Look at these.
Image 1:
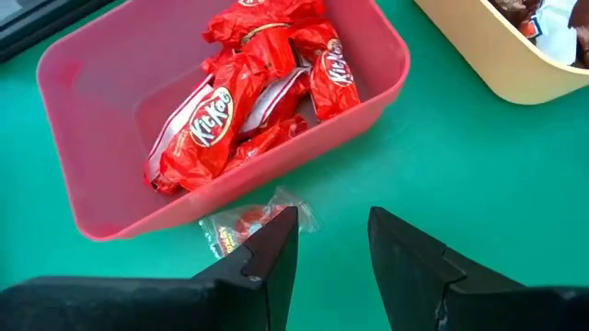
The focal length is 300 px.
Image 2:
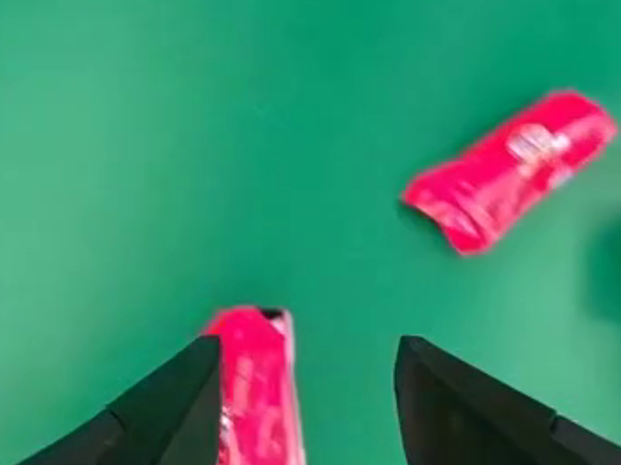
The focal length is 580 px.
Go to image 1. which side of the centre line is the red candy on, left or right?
Left.
